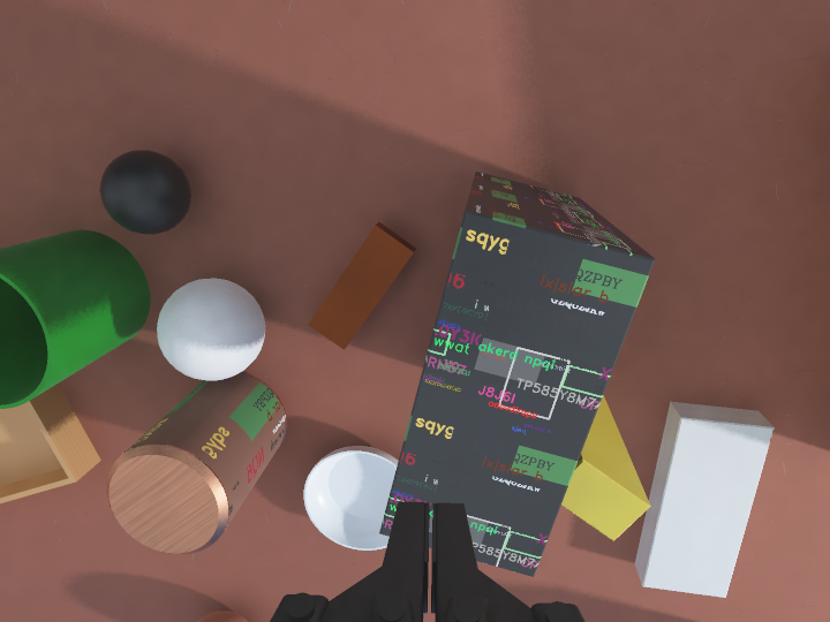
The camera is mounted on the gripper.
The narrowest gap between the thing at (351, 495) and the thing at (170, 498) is 2.9 cm.
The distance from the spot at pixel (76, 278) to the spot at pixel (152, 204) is 6.5 cm.
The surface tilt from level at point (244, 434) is 90°.
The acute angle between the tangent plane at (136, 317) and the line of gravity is 1°.
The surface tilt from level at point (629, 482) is 90°.
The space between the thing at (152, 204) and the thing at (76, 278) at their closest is 3.0 cm.
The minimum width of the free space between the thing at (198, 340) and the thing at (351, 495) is 8.6 cm.
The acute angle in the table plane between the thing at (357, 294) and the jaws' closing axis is 56°.
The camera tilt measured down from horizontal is 71°.
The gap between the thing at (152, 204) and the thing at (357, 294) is 10.3 cm.
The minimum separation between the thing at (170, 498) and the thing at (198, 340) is 1.0 cm.
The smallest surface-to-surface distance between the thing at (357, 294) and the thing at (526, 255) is 2.5 cm.
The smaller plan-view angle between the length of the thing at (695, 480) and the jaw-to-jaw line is 87°.
